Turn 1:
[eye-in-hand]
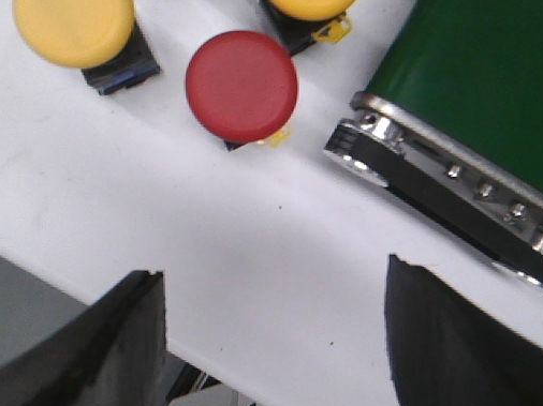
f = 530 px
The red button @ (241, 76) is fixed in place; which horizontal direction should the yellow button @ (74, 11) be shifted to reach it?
right
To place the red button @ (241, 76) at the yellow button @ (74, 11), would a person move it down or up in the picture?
up
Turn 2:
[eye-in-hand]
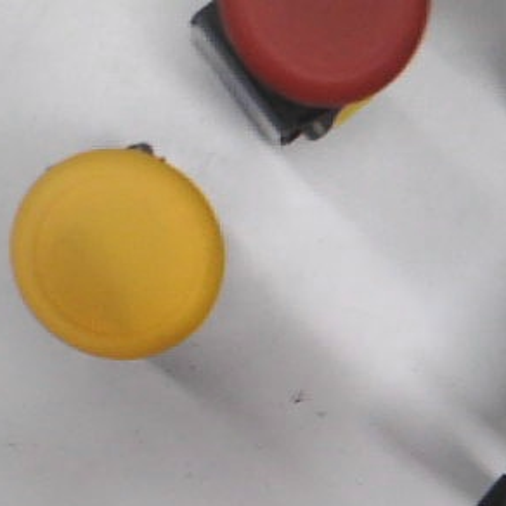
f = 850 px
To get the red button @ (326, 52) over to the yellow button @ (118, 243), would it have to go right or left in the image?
left
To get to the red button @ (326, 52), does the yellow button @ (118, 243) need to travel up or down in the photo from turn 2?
up
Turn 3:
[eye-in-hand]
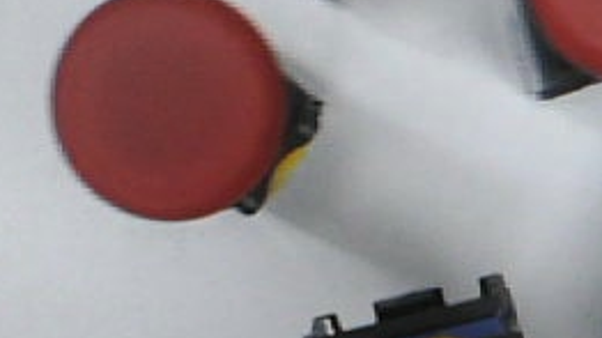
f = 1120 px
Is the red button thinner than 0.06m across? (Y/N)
Y
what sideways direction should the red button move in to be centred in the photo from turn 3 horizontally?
right
